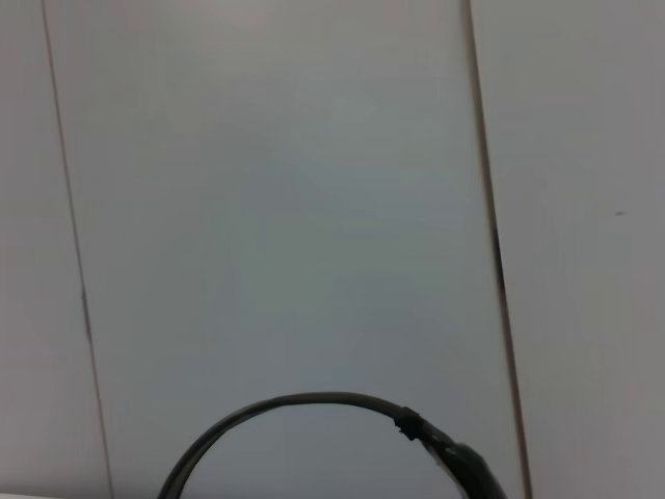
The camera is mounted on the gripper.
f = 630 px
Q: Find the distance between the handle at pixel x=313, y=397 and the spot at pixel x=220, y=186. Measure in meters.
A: Estimated: 0.187 metres.
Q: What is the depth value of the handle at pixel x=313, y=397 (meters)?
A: The handle at pixel x=313, y=397 sits about 0.494 metres away.
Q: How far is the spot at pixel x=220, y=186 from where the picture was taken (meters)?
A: Looks like 0.520 metres.
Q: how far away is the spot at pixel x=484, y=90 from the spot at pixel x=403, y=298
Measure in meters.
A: Around 0.154 metres, point to point.
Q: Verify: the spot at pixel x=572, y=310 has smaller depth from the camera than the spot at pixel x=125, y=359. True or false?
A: True.
